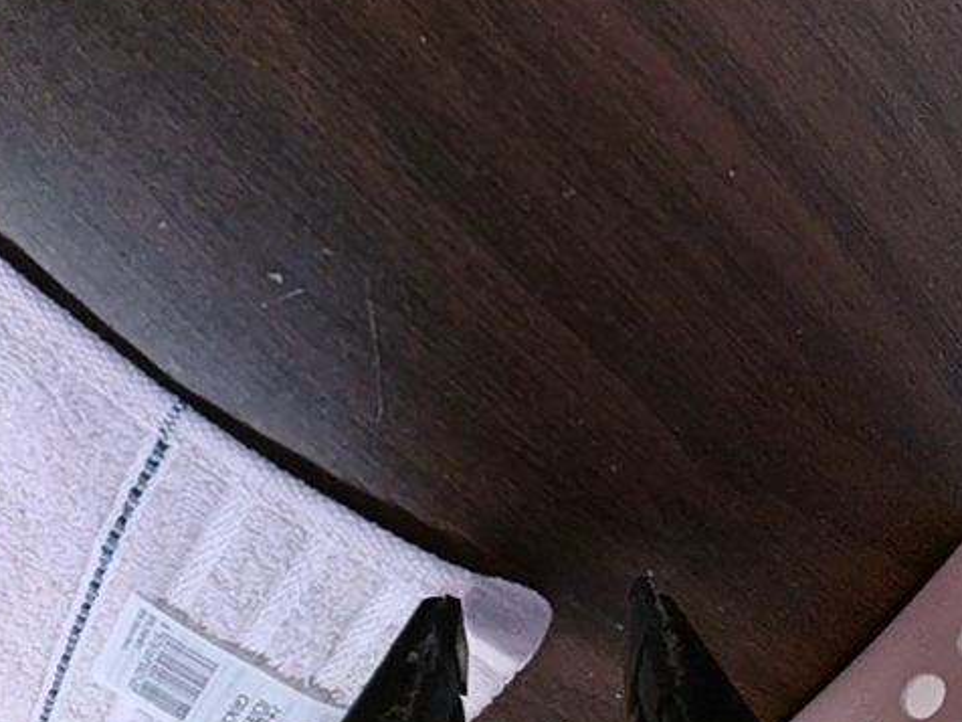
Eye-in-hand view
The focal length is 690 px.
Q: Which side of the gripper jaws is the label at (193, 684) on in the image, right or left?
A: left
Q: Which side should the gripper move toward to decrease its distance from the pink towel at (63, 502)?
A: left
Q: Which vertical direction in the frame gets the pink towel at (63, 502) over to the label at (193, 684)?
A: down
